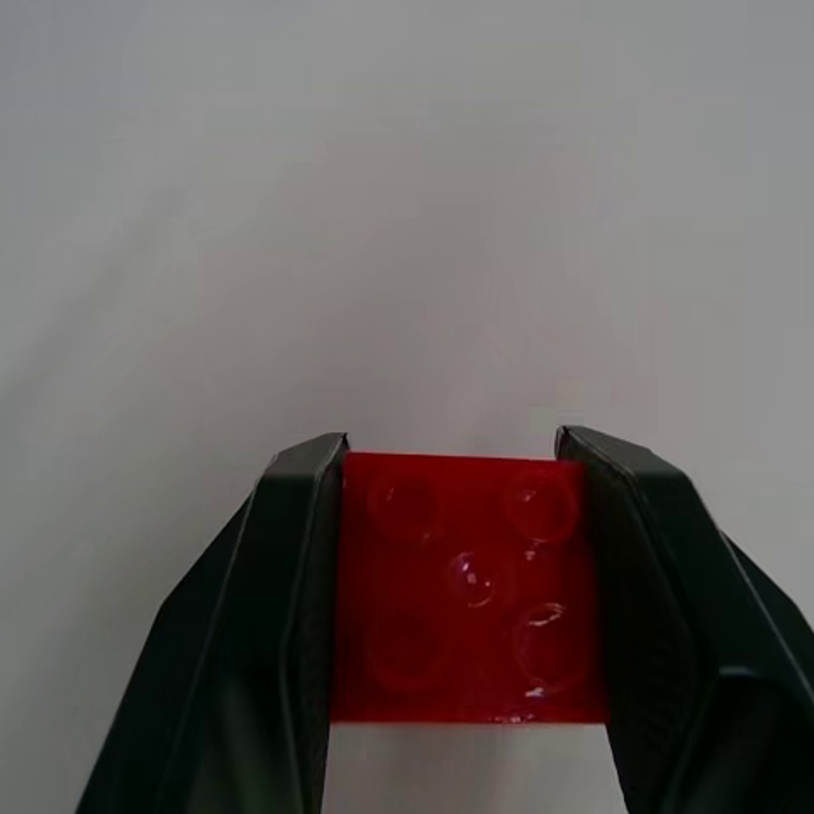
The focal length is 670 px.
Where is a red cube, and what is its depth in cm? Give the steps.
Position in the image: (465, 587)
Endpoints: (469, 721), (473, 458)
Apparent span = √((473 − 469)² + (721 − 458)²) = 263 px
True span ≈ 2.9 cm
Distance = focal length × true span / apparent span = 670 × 2.9 / 263 = 7.4 cm
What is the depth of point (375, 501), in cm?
8.0
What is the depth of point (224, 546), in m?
0.067
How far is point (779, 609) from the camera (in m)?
0.061
